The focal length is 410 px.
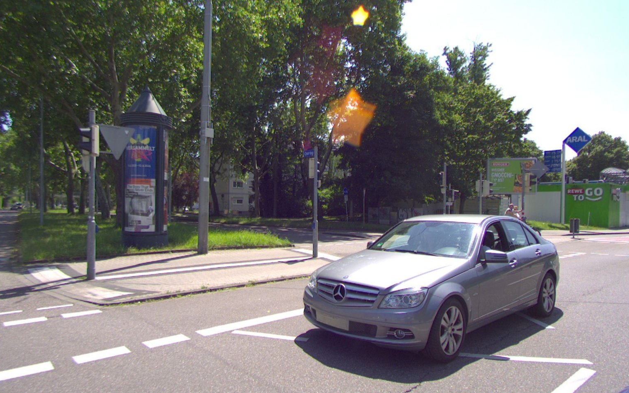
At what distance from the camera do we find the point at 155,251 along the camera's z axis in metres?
12.5

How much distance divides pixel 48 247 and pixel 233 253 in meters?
5.40

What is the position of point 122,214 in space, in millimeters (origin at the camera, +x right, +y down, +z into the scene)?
(-6436, 594, 13240)

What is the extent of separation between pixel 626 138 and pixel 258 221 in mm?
80710

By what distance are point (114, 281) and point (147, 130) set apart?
6359mm

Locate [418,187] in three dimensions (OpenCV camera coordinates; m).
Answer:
(7.93, -0.67, 31.88)

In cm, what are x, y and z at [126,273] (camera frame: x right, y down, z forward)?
(-433, 172, 907)

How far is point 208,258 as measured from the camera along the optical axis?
465 inches

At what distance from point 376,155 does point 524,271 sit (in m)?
27.3

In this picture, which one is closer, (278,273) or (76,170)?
(278,273)

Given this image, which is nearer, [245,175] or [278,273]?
[278,273]

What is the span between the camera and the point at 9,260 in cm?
1072

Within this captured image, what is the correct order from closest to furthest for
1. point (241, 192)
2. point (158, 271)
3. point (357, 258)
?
point (357, 258), point (158, 271), point (241, 192)

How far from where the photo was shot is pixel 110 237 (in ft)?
47.7

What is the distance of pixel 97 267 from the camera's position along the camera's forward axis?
9866mm

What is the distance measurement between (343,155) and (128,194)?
24179 millimetres

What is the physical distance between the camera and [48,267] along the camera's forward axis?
9584 mm

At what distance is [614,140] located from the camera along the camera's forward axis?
273ft

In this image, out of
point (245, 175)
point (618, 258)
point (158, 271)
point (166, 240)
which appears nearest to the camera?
point (158, 271)

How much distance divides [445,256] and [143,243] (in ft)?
35.9

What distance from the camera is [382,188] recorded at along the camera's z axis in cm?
3137

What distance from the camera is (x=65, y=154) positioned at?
123 feet

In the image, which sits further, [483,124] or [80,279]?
[483,124]
